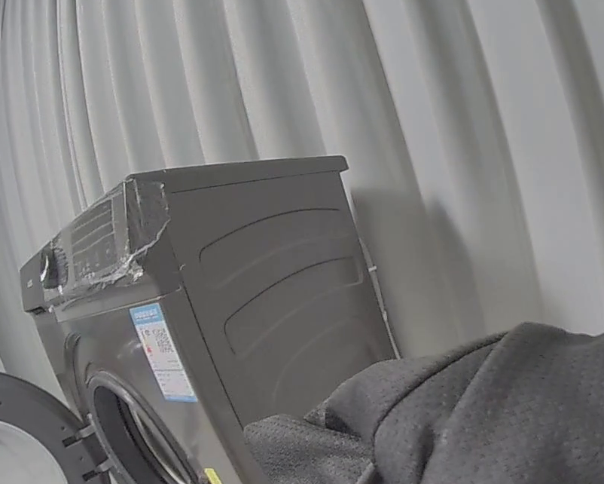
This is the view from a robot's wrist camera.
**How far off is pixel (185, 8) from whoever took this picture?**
approx. 104.6 centimeters

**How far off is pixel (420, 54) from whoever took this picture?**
approx. 68.4 centimeters

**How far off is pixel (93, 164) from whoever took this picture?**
approx. 149.4 centimeters

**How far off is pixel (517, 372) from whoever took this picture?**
approx. 7.0 centimeters

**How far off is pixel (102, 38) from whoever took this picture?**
approx. 134.5 centimeters

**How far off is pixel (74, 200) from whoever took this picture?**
approx. 161.4 centimeters

